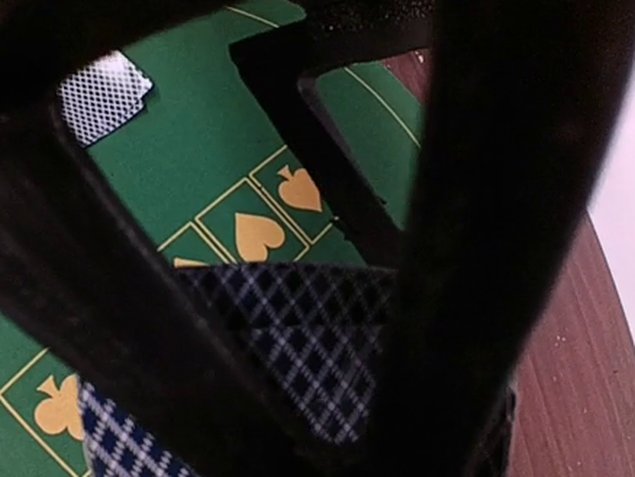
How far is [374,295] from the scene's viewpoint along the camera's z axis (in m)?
0.063

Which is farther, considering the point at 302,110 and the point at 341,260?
the point at 341,260

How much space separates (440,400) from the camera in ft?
0.137

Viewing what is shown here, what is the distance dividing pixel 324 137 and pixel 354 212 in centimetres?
1.9

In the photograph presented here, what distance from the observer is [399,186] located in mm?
341

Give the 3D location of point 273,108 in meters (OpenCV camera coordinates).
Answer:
(-0.010, -0.031, 0.113)

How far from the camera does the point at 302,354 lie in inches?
2.34

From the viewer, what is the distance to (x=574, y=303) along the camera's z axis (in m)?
0.413

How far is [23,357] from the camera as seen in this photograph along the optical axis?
19.1 centimetres

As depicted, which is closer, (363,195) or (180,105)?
(363,195)

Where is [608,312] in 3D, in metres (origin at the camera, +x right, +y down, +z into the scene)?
(0.300, 0.072, 0.443)

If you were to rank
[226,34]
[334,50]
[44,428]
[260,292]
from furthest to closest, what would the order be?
[226,34], [44,428], [334,50], [260,292]

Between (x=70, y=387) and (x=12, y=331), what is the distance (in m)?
0.038

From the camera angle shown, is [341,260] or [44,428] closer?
[44,428]

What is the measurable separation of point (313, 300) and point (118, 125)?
0.231m

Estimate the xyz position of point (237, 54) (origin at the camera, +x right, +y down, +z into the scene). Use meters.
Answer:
(-0.019, -0.045, 0.113)

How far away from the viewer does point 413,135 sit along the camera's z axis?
371mm

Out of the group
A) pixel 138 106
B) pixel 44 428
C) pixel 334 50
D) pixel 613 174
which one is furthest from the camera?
pixel 613 174

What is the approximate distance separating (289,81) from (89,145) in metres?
0.174

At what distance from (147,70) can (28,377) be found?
0.188 metres

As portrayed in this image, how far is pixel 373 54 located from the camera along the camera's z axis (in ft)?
0.342

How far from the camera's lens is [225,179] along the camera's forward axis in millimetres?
276

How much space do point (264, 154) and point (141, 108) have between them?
3.11 inches
